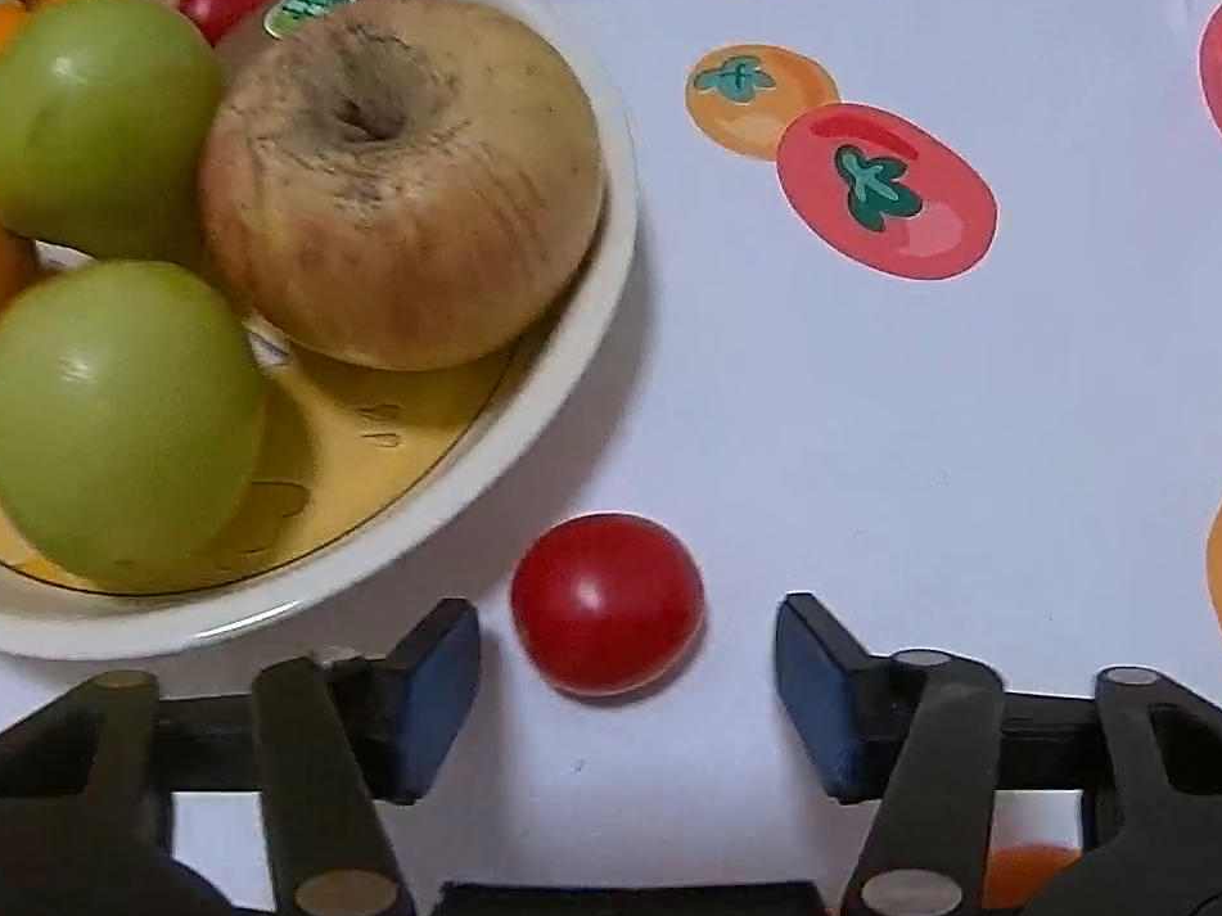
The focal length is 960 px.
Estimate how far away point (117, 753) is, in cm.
7.9
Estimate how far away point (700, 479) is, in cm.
19.3
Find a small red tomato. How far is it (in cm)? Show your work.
Pixel: (608, 604)
Opposite edges: (514, 632), (702, 580)
Apparent size = √((702 - 514)² + (632 - 580)²) = 195 px
Real size ≈ 3.3 cm
Depth = focal length · real size / apparent size = 960 · 3.3 / 195 = 16.2 cm
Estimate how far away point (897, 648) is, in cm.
17.8
